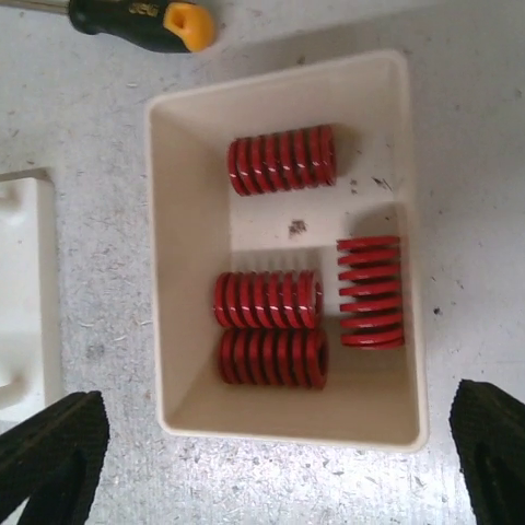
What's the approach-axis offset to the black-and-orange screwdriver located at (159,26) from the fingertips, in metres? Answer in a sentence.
Depth-wise, along the approach, the black-and-orange screwdriver located at (159,26) lies in front of the fingers by 0.191 m.
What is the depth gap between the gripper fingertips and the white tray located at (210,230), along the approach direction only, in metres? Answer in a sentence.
The along-axis distance from the fingertips to the white tray located at (210,230) works out to 0.133 m.
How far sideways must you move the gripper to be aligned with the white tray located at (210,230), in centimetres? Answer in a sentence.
Lining my fingers up with the white tray located at (210,230) takes a sideways move of 3.3 cm left.
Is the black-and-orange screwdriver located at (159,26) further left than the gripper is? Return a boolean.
True
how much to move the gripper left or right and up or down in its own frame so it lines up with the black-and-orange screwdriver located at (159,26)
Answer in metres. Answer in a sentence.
In the gripper frame, pointing the fingers straight at the black-and-orange screwdriver located at (159,26) calls for a shift of 0.063 m left and 0.083 m up.
